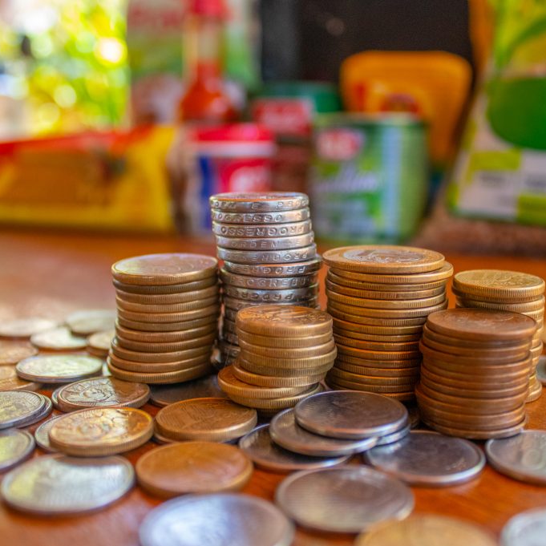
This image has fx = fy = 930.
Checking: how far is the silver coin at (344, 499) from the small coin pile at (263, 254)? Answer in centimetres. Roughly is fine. About 6 cm apart.
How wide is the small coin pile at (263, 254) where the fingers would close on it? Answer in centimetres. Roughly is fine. Just about 2 cm.
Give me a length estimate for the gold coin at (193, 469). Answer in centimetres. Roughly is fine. Best guess, 2 cm.
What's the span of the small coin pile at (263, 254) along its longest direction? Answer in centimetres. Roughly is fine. Maybe 4 cm.
